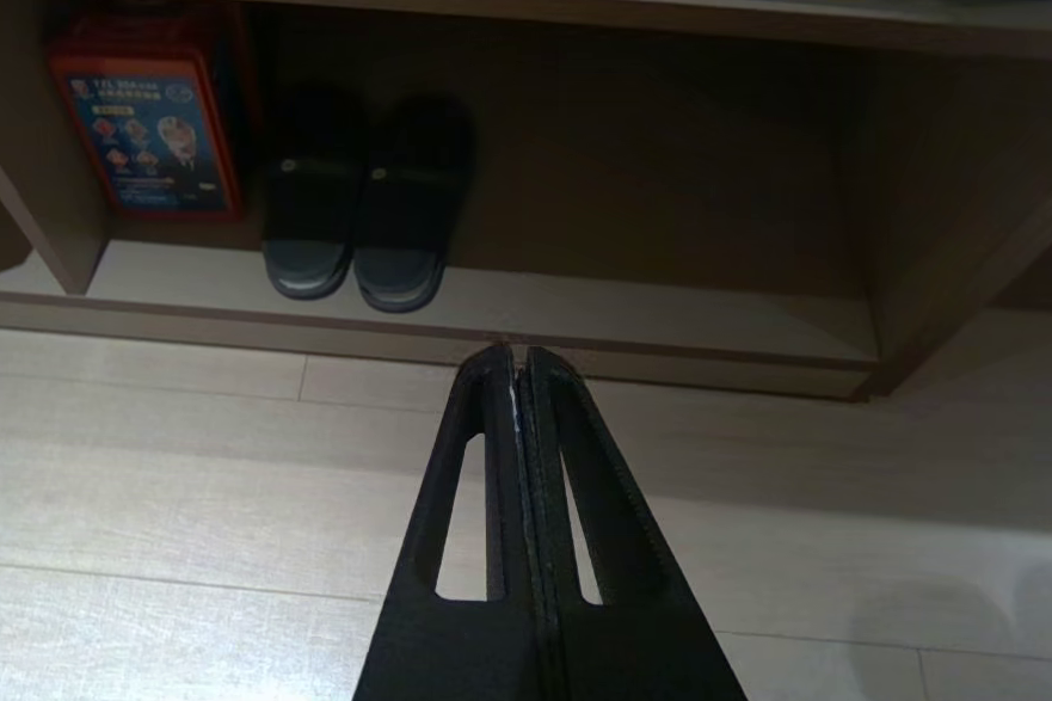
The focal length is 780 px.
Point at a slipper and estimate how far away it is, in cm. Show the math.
Position in the image: (426, 139)
Edge pixels: (363, 191), (458, 213)
Span in the image = √((458 − 363)² + (213 − 191)²) = 98 px
Real span ≈ 9.9 cm
Depth = focal length × real span / span in the image = 780 × 9.9 / 98 = 78.8 cm
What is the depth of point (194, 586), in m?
0.706
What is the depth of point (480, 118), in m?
0.876
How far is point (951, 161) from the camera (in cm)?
65.8
